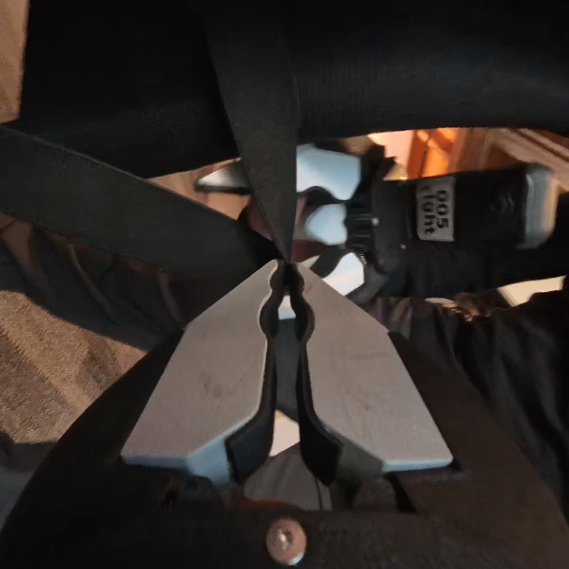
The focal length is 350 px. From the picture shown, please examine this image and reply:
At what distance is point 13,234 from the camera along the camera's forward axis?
533 millimetres

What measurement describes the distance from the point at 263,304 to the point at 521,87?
0.16m

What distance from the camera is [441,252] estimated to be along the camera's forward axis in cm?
43.2

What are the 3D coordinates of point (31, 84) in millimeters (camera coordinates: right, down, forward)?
(-112, -88, 161)

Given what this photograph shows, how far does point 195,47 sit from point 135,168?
0.191 ft

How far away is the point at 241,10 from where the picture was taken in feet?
0.47

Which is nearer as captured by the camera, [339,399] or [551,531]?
[551,531]

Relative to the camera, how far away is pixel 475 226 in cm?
20.1

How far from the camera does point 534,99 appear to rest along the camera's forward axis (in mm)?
163

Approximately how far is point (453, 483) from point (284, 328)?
0.37m

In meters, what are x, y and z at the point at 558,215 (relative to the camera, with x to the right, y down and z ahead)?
(0.311, -0.076, 0.391)

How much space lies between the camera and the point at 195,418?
7.1cm

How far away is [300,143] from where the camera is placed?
0.16 meters

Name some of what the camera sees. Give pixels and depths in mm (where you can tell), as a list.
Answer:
- black mesh-padded bag (412, 34)
- flat black strap (260, 119): 144 mm

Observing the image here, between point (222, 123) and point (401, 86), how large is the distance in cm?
7.9

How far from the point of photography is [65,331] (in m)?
0.91
